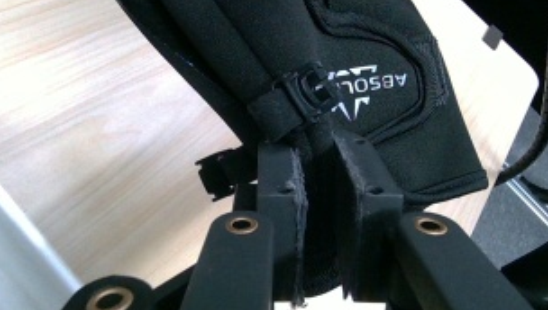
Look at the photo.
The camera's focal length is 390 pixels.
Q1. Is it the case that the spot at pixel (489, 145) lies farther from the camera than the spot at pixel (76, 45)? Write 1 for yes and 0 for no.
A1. 1

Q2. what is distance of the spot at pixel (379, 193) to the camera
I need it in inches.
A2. 3.0

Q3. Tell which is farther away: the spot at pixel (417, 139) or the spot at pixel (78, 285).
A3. spot at pixel (78, 285)

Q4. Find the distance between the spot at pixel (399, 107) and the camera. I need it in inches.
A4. 4.7

